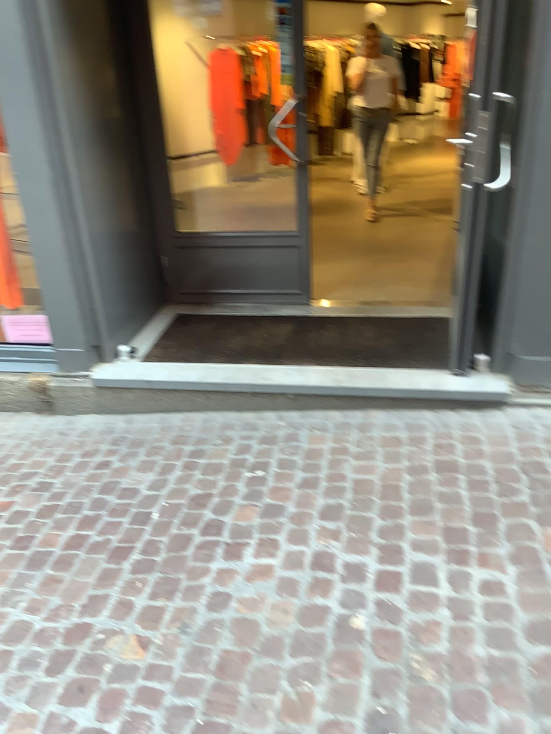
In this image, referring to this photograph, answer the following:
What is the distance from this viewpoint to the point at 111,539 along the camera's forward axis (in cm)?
231

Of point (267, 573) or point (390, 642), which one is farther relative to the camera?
point (267, 573)

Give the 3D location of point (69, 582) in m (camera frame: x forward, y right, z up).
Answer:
(2.14, -0.72, -0.79)

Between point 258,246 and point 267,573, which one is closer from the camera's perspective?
point 267,573

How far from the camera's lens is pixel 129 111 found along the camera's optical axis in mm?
3527

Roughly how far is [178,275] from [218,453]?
5.19 ft

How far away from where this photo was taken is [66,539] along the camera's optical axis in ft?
7.69

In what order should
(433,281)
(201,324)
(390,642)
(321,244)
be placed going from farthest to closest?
(321,244), (433,281), (201,324), (390,642)

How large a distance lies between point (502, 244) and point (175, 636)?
2.01m

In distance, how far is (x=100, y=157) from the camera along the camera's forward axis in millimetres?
3205

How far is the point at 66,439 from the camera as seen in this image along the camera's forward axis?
301 cm

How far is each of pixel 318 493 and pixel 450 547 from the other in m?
0.56

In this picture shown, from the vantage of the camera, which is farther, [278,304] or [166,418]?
[278,304]

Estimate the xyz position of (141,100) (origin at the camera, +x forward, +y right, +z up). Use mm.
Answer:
(3564, -785, 1519)

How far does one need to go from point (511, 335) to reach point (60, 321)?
2.20m

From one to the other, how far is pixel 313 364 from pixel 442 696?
5.54ft

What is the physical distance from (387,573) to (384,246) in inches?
129

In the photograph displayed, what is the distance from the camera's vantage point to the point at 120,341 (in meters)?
3.46

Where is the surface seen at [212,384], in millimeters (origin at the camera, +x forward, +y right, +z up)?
(3031, -309, -126)

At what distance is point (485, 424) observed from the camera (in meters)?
2.70

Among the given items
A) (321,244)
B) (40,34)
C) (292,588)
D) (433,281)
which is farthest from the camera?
(321,244)

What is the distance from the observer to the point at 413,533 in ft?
7.05

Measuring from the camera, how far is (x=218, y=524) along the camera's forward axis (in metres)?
2.31
